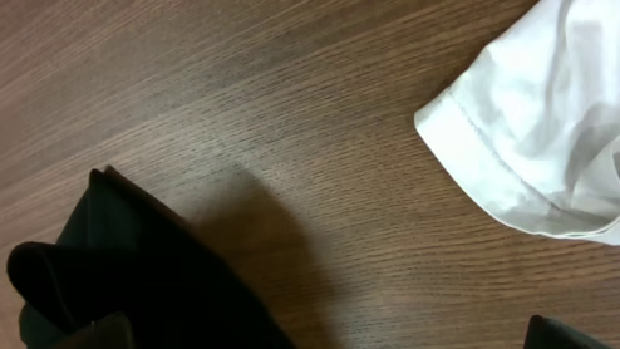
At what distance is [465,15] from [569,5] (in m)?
0.04

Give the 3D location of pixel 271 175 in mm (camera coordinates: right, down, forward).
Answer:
(-22, 1, 239)

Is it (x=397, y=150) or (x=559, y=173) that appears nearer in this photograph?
(x=559, y=173)

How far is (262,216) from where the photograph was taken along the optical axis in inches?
9.74

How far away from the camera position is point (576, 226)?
0.534ft

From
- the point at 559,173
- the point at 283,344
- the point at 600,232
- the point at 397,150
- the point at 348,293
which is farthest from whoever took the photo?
the point at 283,344

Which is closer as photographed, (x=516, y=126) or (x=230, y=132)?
(x=516, y=126)

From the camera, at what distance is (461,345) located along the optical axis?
214mm

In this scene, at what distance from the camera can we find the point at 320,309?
245 mm

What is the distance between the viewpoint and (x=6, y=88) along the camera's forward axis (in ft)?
1.02

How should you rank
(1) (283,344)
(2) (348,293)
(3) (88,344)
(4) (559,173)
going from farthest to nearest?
(1) (283,344) > (2) (348,293) > (4) (559,173) > (3) (88,344)

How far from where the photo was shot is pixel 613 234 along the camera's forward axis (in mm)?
161

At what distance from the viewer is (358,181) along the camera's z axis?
0.717ft

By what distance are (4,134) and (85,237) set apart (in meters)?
0.11

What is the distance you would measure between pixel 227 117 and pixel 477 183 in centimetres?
14.3

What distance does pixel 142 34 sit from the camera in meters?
0.25

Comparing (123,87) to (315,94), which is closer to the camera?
(315,94)

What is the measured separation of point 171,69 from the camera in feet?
0.82

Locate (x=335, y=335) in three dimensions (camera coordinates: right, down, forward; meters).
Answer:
(0.016, 0.098, 0.244)

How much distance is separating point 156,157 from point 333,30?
142 mm

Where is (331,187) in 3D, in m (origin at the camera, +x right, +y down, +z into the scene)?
(0.013, 0.007, 0.226)

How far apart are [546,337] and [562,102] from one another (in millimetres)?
121

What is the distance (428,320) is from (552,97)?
13.1 centimetres
